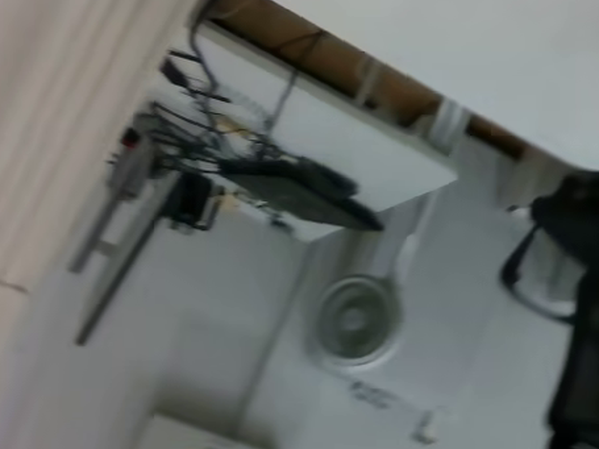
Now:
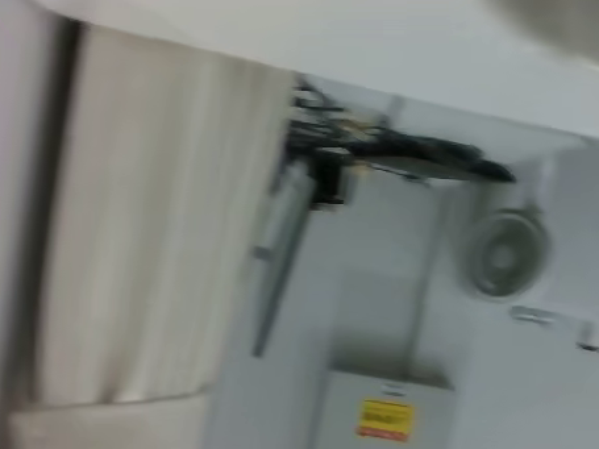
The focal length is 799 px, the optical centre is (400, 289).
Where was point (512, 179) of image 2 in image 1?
[380, 229]
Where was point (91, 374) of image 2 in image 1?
out of view
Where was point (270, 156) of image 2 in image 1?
[149, 62]
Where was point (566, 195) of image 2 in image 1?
[424, 280]
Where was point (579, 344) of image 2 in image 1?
[414, 433]
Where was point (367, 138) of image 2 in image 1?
[243, 149]
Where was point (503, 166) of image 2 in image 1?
[374, 213]
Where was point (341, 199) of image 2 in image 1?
[203, 225]
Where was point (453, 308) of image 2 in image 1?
[294, 373]
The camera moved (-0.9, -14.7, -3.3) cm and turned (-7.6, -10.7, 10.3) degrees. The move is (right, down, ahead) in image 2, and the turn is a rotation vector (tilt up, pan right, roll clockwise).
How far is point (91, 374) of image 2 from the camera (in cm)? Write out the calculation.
In image 1: out of view, so can't triangulate
Depth ≈ 70.4 cm
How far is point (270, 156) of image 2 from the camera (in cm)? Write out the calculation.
In image 1: (149, 62)
Lens distortion: small
Corrected for the turn = (149, 62) rotated by (7.6, 10.7, -10.3) degrees = (252, -8)
Parallax in y = -8 - 156 = -164 px
Pixels from centre = -8 - 289 = -297 px
Depth = (focal length * move down - pixels from centre * move ahead) / parallax = (799 * (-14.7) - (-297) * (-3.3)) / (-164) = (-11745.3 - 980.1) / (-164) = -12725.4 / (-164) = 77.6 cm
